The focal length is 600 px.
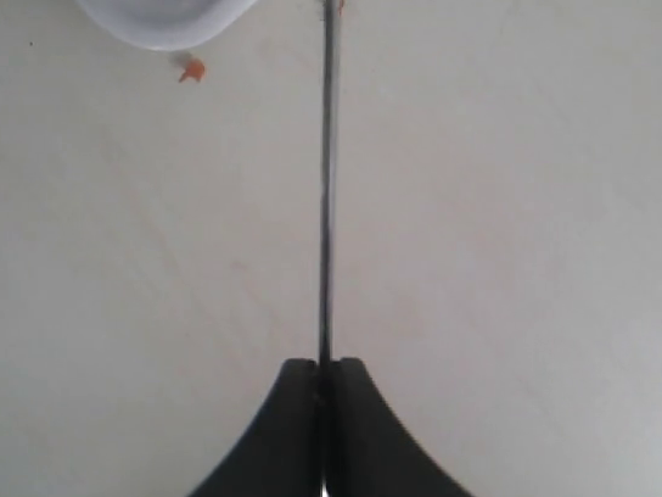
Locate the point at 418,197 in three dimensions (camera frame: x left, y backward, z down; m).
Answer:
(-0.027, -0.185, -0.016)

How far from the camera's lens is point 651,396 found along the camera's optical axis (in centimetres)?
19.5

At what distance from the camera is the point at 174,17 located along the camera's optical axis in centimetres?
17.3

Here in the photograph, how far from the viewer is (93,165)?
20.2cm

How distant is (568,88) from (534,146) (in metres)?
0.02

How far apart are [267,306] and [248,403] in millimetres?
43

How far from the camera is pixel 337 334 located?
208mm

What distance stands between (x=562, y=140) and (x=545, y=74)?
0.02 m

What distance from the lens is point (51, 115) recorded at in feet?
0.65

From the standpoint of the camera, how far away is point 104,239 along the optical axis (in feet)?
0.70

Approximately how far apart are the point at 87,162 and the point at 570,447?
0.19 meters

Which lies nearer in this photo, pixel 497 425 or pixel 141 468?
pixel 497 425

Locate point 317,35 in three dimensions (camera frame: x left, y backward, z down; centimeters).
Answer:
(0.4, -17.3, -6.2)

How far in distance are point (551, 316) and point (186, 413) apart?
0.457ft

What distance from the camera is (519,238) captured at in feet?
0.60

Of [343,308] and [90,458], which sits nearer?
[343,308]

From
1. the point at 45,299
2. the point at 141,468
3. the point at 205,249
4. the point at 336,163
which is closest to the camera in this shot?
the point at 336,163

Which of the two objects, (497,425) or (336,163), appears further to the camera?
(497,425)

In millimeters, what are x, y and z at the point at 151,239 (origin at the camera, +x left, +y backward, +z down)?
(63, -209, -3)

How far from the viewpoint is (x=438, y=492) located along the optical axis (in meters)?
0.07

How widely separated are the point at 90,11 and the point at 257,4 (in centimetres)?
4.8

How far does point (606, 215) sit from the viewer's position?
177 millimetres

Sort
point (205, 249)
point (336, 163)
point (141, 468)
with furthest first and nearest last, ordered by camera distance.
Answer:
point (141, 468)
point (205, 249)
point (336, 163)
